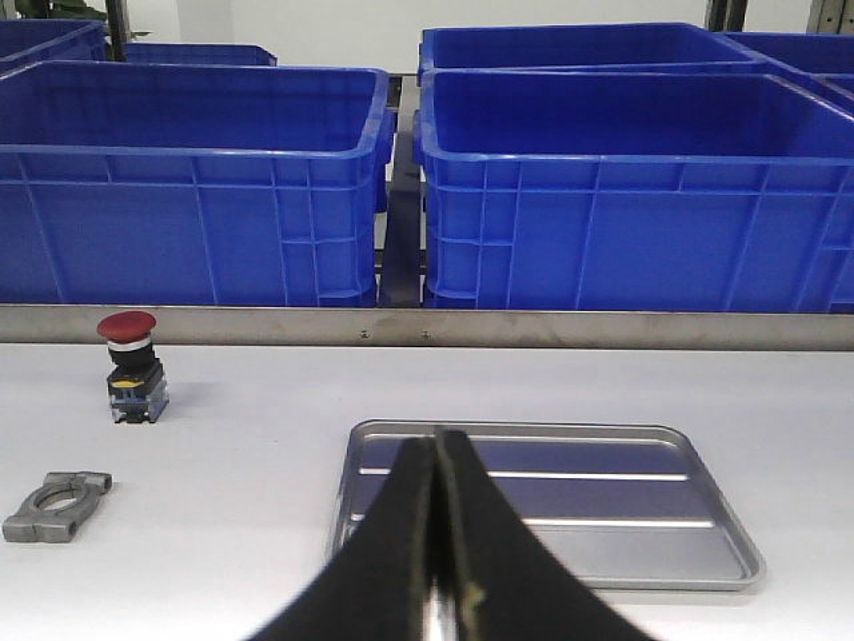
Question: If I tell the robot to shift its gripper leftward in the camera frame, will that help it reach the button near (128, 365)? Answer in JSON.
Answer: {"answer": "yes"}

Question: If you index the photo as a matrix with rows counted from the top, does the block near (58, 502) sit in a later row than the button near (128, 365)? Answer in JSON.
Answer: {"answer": "yes"}

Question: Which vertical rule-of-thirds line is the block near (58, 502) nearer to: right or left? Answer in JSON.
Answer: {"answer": "left"}

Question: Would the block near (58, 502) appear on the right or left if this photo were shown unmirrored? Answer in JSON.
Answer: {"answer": "left"}

